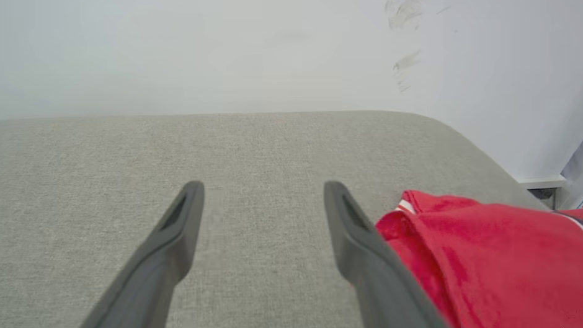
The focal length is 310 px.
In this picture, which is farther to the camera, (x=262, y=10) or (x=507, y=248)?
(x=262, y=10)

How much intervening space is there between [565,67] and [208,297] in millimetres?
810

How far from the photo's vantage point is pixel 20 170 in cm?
26.0

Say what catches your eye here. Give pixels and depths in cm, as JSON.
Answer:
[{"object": "small white ledge", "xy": [541, 182], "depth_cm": 84.0}]

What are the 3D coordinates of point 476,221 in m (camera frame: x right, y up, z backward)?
(0.125, -0.039, -0.215)

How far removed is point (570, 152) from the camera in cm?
78.7

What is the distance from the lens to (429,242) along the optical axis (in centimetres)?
18.6

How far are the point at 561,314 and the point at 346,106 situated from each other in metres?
0.487

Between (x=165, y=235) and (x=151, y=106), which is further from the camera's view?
(x=151, y=106)

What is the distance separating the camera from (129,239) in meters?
0.205

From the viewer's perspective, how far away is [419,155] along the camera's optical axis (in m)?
0.343

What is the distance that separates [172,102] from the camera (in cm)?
55.0

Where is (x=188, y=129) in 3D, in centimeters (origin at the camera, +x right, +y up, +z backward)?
(-12.6, 4.3, -35.8)

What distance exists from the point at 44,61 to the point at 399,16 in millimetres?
608

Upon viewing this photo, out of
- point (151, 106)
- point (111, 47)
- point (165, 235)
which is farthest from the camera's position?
point (151, 106)

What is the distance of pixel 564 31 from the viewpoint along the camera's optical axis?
1.961 ft

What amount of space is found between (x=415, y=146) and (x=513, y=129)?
1.667 ft

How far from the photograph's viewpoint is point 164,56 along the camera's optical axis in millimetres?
503
